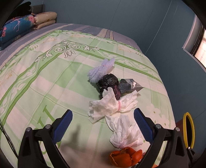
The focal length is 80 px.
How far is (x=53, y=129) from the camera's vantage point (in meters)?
0.061

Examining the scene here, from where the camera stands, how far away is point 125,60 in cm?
38.5

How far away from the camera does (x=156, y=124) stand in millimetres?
66

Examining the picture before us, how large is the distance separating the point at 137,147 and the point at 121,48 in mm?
516

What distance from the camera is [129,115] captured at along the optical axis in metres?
0.205

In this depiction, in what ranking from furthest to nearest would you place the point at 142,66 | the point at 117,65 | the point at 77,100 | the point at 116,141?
the point at 142,66 > the point at 117,65 > the point at 77,100 > the point at 116,141

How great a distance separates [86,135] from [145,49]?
5.655 ft

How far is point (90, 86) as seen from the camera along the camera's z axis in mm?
236

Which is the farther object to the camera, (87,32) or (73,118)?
(87,32)

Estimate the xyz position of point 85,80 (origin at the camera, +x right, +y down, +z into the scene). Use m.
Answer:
(-0.055, -0.023, 0.246)

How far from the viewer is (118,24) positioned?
3.542ft

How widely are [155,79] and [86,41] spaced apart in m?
0.463

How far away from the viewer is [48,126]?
0.204 ft

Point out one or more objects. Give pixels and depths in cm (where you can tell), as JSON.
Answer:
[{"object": "green-patterned bed", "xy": [51, 80], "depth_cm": 21.2}, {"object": "white foam net", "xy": [102, 70]}, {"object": "orange peel", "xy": [125, 157]}, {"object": "yellow-rimmed bin", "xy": [188, 130]}, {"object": "grey foil wrapper", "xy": [129, 84], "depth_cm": 22.5}, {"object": "black crumpled bag", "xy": [108, 81], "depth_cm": 19.8}]

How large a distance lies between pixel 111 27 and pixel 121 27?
166mm

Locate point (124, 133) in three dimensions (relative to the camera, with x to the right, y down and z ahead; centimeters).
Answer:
(4.4, 9.1, 13.4)

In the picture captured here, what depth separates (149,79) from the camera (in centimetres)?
33.0

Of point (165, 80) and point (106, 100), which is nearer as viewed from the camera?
point (106, 100)
